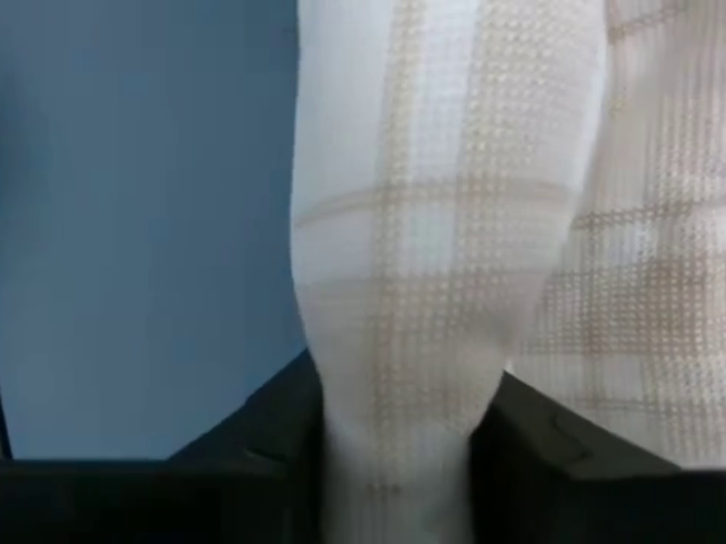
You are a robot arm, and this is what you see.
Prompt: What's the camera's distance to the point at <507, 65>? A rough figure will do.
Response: 7 centimeters

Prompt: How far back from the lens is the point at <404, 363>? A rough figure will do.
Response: 7 centimeters

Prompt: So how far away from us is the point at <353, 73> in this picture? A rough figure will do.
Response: 7 centimeters

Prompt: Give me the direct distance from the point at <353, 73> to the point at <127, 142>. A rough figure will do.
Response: 8 centimeters

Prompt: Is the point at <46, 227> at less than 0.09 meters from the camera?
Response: No

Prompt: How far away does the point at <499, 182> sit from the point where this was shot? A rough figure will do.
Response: 7 centimeters

